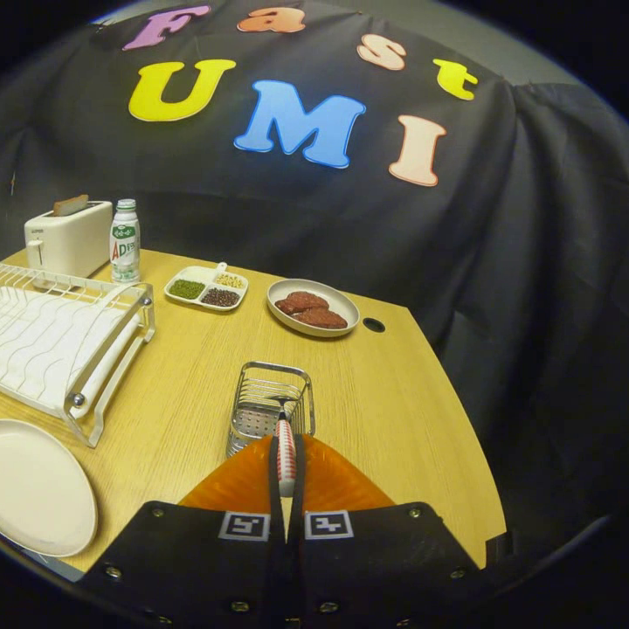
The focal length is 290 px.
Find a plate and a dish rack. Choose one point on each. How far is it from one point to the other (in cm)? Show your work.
Plate: at (341, 304), depth ≈ 61.5 cm
Dish rack: at (255, 403), depth ≈ 31.1 cm
Difference in the image plane ≈ 21.4 cm
Depth difference = 61.5 − 31.1 = 30.4 cm
Straight-line distance = √(difference in the image plane² + depth difference²) = √(21.4² + 30.4²) = 37.2 cm
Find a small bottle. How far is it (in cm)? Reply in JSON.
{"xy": [123, 228], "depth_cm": 41.8}
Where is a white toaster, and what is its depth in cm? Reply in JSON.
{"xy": [65, 238], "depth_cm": 36.7}
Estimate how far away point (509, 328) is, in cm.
69.8
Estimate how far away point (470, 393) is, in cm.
80.5
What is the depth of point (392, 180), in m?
0.718
